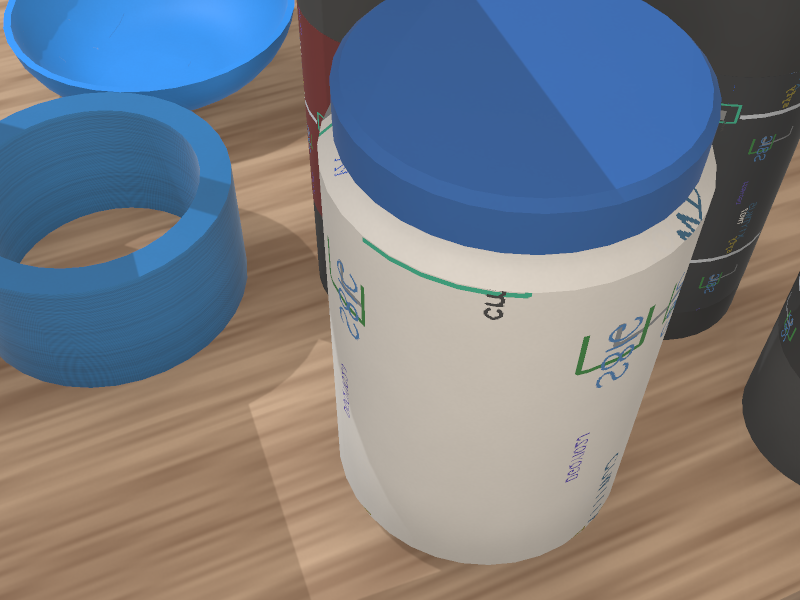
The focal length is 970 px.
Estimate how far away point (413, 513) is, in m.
0.27
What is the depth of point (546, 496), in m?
0.25
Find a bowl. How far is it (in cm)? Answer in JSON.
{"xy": [147, 45], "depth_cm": 44.5}
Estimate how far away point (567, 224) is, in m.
0.18
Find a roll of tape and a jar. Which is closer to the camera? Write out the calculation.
Roll of tape: pixel (138, 290), depth ~ 29.8 cm
Jar: pixel (505, 255), depth ~ 18.9 cm
Compare the depths: 18.9 < 29.8
Closer: jar
